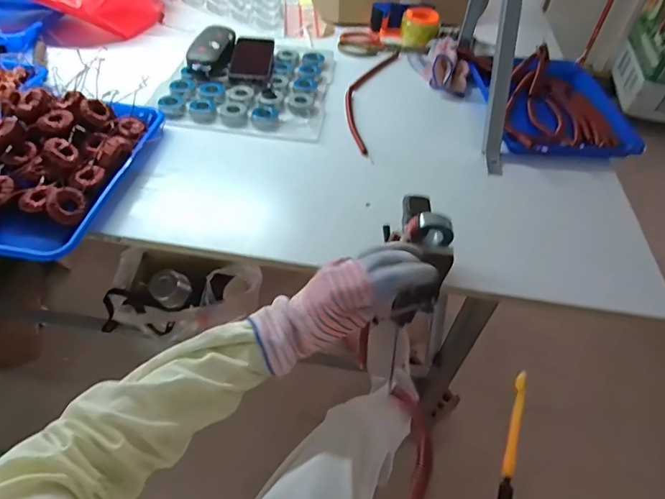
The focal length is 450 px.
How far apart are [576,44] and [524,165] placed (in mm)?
1913

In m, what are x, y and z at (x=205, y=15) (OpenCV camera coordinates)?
(-0.270, -0.495, 0.946)

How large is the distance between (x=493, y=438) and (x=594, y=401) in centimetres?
27.3

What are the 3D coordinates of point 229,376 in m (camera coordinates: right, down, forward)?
(-0.085, 0.105, 0.370)

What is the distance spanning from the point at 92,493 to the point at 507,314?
1.21 m

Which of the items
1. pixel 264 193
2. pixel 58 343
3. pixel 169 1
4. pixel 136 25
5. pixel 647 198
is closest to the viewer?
pixel 264 193

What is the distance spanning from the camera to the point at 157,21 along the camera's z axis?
1001mm

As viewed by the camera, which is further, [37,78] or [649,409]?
[649,409]

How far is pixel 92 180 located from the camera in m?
0.61

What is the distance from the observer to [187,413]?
0.36m

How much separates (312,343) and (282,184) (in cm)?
42.7

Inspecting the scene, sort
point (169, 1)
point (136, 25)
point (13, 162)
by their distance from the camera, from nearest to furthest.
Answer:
1. point (13, 162)
2. point (136, 25)
3. point (169, 1)

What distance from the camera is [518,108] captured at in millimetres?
832

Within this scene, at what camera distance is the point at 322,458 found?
1.851 ft

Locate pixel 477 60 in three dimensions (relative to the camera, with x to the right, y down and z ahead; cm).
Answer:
(29.7, -38.8, 91.5)

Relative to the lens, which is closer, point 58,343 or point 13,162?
point 13,162

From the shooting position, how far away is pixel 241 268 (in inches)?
42.69

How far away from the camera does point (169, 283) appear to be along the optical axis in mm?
1005

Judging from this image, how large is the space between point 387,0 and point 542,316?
0.91m

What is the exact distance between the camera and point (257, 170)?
760 mm

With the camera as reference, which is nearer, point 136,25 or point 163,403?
point 163,403

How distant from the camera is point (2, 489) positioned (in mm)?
272

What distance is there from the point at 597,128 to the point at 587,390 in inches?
26.25
